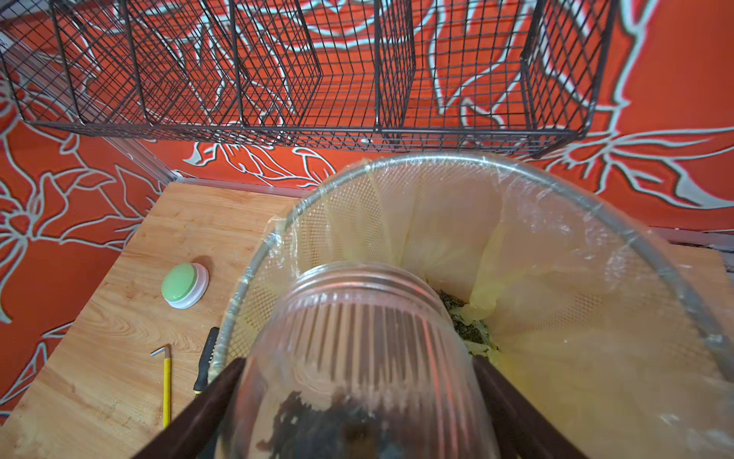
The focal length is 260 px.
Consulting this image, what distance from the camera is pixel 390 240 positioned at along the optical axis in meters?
0.280

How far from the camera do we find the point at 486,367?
0.088 metres

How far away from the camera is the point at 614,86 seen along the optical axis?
0.270 metres

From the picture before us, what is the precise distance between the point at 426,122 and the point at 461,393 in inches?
13.84

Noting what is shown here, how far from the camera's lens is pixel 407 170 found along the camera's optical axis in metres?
0.209

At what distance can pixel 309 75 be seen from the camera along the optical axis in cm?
35.8

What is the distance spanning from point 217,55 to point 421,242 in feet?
1.239

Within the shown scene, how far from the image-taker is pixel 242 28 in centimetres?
32.5

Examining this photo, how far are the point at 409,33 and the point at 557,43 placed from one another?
145 mm

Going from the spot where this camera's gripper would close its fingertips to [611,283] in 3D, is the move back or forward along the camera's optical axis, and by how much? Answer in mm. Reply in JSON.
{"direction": "forward", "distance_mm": 51}

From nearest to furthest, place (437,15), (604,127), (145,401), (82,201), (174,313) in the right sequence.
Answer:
1. (437,15)
2. (604,127)
3. (145,401)
4. (174,313)
5. (82,201)

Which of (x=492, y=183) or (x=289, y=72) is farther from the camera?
(x=289, y=72)

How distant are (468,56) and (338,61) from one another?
157mm

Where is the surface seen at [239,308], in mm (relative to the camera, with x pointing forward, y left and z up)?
(179, 84, -55)

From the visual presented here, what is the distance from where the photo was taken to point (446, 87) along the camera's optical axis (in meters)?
0.317

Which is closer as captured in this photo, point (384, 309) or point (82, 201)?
point (384, 309)

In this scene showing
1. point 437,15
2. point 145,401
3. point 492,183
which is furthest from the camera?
point 145,401

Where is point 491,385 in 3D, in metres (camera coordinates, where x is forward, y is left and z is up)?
(0.082, -0.042, -0.048)

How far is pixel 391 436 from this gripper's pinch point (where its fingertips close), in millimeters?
30

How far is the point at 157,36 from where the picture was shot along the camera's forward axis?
0.362m

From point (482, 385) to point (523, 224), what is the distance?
0.131 metres

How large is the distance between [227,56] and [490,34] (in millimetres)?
344

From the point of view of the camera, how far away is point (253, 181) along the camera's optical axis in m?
0.649

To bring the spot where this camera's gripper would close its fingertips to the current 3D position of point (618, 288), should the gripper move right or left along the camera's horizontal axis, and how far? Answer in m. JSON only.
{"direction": "right", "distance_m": 0.144}

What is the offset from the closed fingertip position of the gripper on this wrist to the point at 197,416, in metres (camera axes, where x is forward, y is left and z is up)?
(-0.028, 0.043, 0.003)

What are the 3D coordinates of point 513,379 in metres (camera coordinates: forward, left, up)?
(0.262, -0.157, -0.148)

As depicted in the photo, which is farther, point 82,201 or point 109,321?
point 82,201
